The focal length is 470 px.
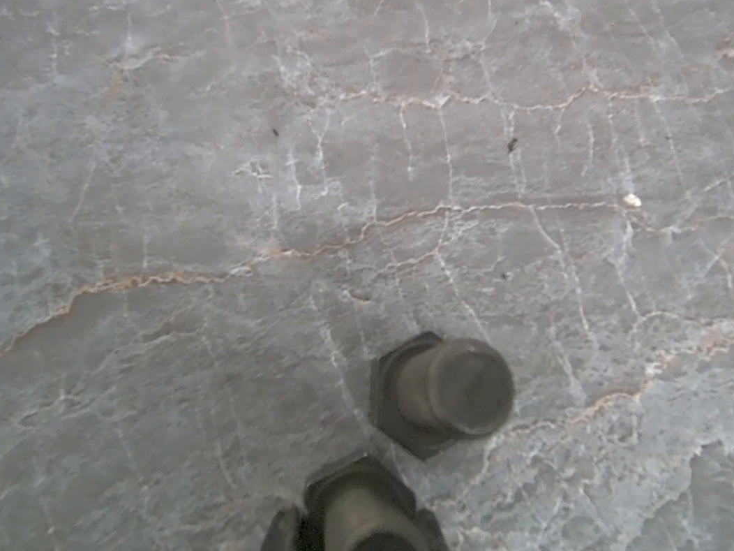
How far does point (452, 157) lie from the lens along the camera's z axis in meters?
0.132

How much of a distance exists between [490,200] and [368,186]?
0.034m

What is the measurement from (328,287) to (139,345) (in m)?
0.047

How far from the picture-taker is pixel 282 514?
9.2cm

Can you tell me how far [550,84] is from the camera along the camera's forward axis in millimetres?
141

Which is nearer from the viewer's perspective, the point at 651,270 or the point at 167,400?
the point at 167,400

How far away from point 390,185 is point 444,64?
0.135 feet

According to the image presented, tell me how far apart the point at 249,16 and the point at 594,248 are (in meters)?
0.116

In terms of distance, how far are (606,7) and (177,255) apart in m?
0.150

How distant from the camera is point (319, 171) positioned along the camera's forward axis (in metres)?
0.126

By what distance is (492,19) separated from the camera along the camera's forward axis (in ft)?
0.475

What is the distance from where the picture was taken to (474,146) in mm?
133

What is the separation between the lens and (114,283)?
0.370 feet

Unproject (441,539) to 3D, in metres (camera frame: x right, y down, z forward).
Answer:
(0.017, 0.055, 0.106)

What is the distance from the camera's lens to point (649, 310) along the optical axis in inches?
5.00

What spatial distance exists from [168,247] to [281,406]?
0.153ft

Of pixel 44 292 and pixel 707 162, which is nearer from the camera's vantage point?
pixel 44 292

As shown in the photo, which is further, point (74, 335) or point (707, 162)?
point (707, 162)

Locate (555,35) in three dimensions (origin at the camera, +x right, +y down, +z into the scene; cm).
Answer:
(5.9, -7.0, 14.6)

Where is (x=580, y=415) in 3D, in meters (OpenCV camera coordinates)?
(0.053, 0.032, 0.118)

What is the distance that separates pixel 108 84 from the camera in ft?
0.411
